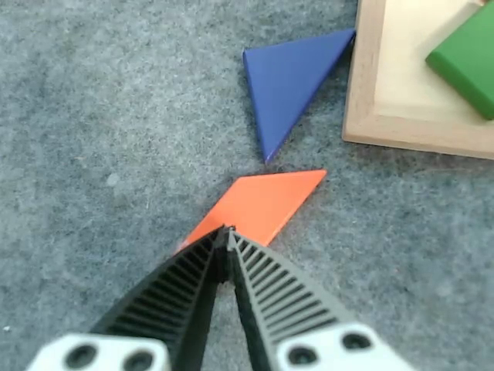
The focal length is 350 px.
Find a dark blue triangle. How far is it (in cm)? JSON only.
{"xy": [289, 77], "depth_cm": 13.9}
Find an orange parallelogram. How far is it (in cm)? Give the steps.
Location: (266, 205)
Edges: (227, 189), (278, 232)
Apparent size = sqrt((278 - 227)**2 + (232 - 189)**2) = 67 px
Physical size ~ 2.5 cm
Distance = focal length * physical size / apparent size = 350 * 2.5 / 67 = 13.1 cm
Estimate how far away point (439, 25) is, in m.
0.143
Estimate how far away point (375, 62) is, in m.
0.137
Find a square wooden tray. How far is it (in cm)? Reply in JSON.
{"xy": [363, 93], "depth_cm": 13.5}
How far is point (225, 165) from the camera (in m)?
0.145
